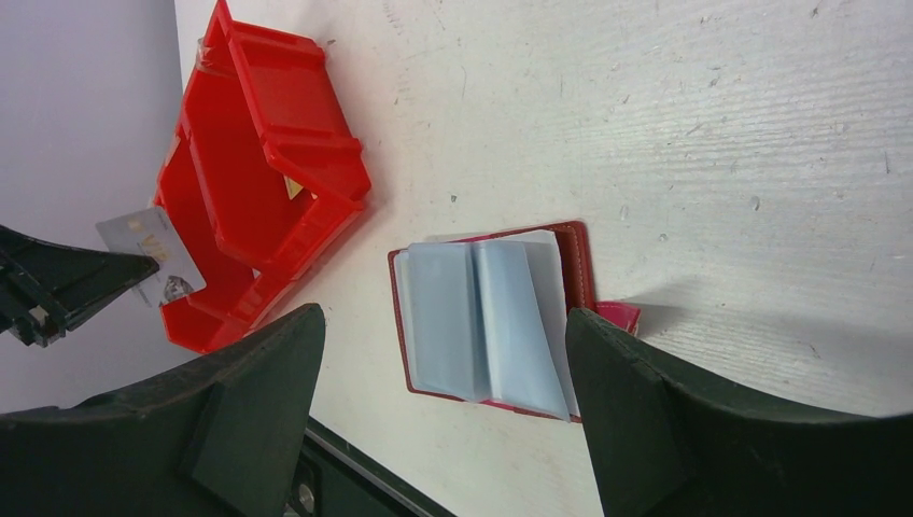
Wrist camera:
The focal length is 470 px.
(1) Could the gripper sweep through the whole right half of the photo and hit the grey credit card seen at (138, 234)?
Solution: no
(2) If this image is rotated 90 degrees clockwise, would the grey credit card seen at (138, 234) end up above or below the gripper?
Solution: above
